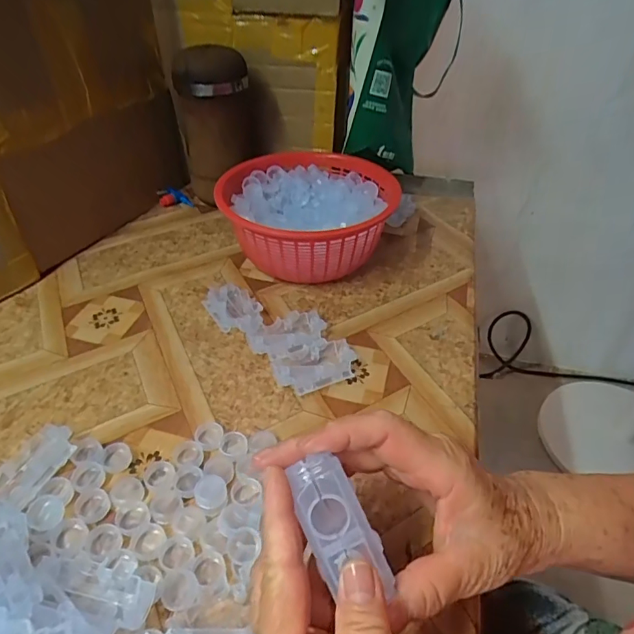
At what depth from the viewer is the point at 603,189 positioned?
114.6cm

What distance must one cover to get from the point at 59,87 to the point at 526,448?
123.8 centimetres

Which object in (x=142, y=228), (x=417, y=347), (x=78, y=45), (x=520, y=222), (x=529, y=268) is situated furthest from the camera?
(x=529, y=268)

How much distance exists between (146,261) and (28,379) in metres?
0.184

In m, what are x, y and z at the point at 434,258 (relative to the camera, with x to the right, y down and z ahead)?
(0.132, -0.066, 0.546)

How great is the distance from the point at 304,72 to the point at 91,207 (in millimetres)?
309

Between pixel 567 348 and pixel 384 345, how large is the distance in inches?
50.37

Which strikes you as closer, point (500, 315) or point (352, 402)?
point (352, 402)

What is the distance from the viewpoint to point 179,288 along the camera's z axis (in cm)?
49.4

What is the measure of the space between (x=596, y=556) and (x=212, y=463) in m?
0.240

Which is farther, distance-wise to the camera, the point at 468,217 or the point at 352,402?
the point at 468,217

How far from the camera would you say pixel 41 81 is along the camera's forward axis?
0.449 meters

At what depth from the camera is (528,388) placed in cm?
139.4

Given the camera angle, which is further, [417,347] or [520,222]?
[520,222]

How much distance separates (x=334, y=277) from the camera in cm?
49.3

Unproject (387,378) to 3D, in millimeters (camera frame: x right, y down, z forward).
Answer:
(59, 52, 401)

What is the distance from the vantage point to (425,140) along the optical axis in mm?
1181

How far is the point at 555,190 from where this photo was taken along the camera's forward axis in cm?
112.1

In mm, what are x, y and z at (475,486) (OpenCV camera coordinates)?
(78, 84, 239)

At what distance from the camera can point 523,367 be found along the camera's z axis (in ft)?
4.955

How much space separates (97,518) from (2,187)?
32.0 centimetres

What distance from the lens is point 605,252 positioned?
129.1cm

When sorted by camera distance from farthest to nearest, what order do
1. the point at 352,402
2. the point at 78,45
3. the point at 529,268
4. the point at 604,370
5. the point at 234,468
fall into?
the point at 604,370, the point at 529,268, the point at 78,45, the point at 352,402, the point at 234,468
